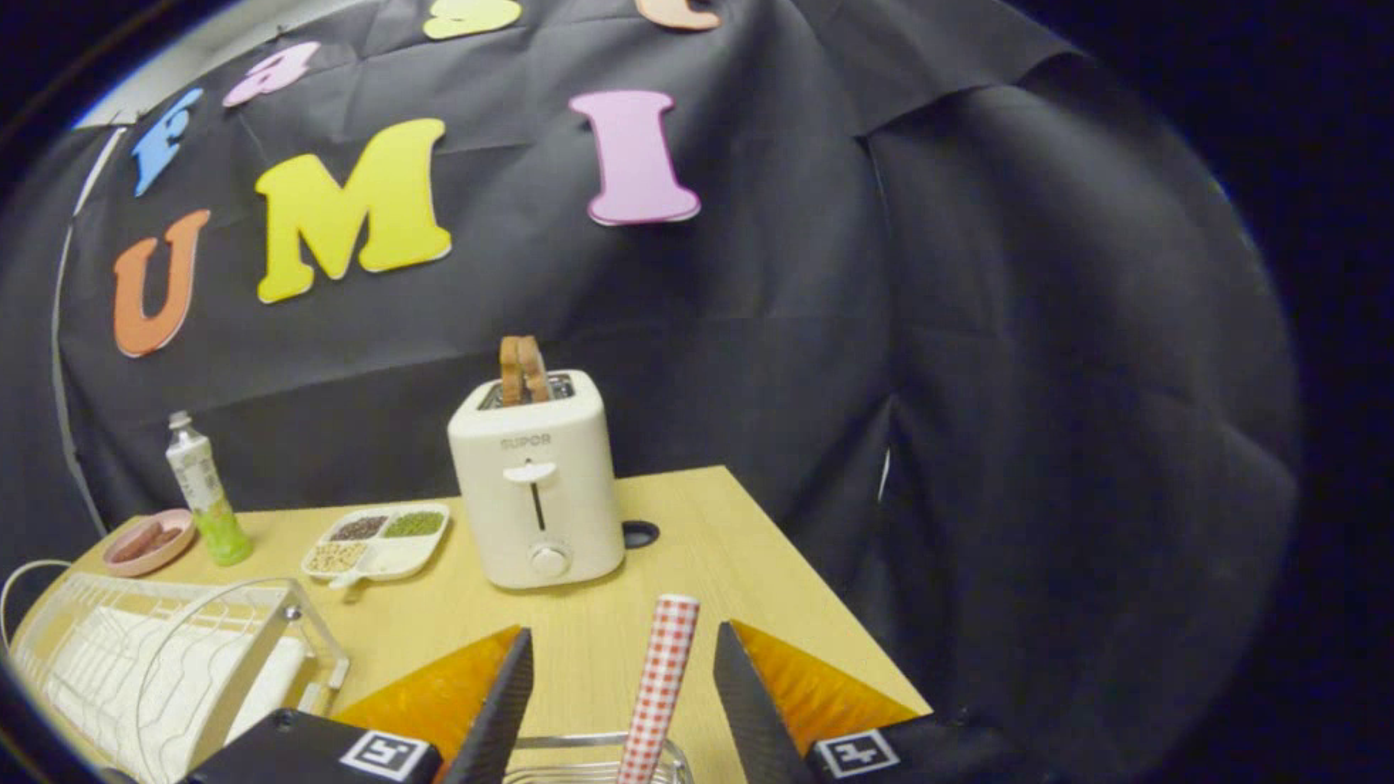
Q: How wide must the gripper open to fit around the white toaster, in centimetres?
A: 12.3cm
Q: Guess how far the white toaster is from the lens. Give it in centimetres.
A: 33.3cm
